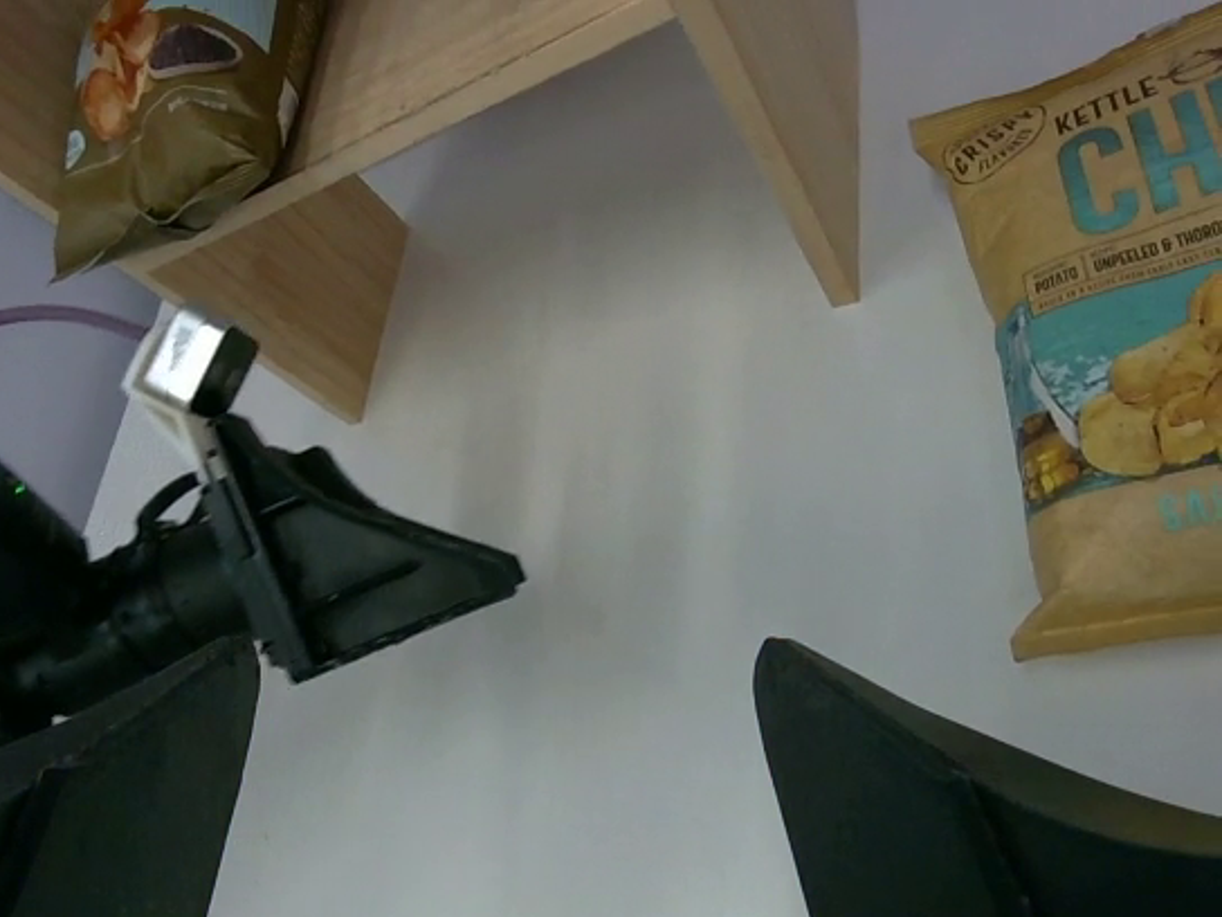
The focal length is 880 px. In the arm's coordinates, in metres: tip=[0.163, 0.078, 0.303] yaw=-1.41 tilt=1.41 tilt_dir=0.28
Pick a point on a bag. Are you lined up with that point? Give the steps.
Bag: pixel (1083, 176)
Spot straight below the gripper: (924, 870)
Gap right in the picture: about 0.136 m
Gap up in the picture: about 0.250 m
Picture right, in the arm's axes = (cos(yaw), sin(yaw)) = (cos(-1.41), sin(-1.41)) = (0.160, -0.987)
Picture up, in the arm's axes = (-sin(yaw), cos(yaw)) = (0.987, 0.160)
Move = gap right * picture right + gap up * picture up = 0.136 * (0.160, -0.987) + 0.250 * (0.987, 0.160) = (0.269, -0.094) m
New position = tip + move = (0.163, 0.078) + (0.269, -0.094) = (0.432, -0.016) m
Length of the move = sqrt(0.269^2 + (-0.094)^2) = 0.285 m
Lined up (within 0.02 m)? 0.285 >= 0.02, so no
